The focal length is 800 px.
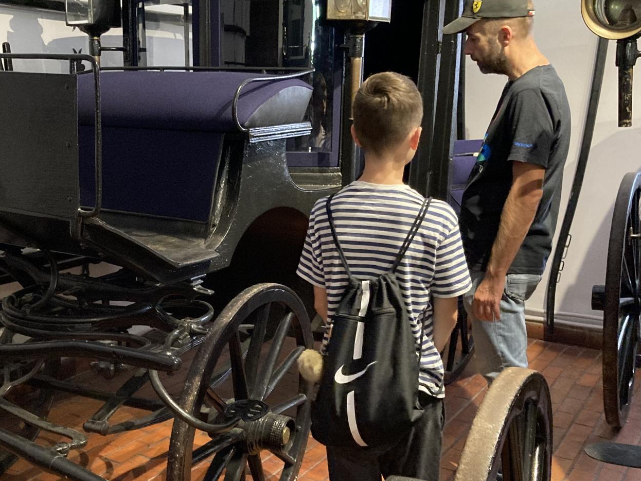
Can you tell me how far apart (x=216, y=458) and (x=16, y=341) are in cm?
176

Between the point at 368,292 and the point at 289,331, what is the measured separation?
4.57 ft

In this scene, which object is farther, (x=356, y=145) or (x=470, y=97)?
(x=470, y=97)

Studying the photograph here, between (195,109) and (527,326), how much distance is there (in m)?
3.44

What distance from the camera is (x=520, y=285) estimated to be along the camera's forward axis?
2846 millimetres

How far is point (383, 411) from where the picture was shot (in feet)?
5.79

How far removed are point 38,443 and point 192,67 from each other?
1.84m

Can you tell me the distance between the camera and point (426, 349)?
6.57ft

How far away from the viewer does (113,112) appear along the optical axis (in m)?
2.79

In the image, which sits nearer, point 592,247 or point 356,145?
point 356,145

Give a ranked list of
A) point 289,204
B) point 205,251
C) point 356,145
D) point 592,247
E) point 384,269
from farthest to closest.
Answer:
point 592,247 > point 356,145 > point 289,204 > point 205,251 > point 384,269

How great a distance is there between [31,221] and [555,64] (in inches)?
141

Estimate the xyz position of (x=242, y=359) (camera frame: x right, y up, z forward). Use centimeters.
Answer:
(-26, -40, 263)

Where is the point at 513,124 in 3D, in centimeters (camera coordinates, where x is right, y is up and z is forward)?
(62, 37, 265)

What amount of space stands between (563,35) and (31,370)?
3.68m

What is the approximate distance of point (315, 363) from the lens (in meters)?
1.85

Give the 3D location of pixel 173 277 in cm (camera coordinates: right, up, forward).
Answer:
(-45, -11, 243)

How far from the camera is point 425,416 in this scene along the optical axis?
6.52ft

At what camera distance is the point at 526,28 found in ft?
9.13

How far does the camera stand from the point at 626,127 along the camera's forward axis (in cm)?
473

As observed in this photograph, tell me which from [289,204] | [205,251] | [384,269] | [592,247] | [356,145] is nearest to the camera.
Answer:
[384,269]

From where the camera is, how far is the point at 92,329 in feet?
8.24

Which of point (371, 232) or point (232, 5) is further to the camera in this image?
point (232, 5)
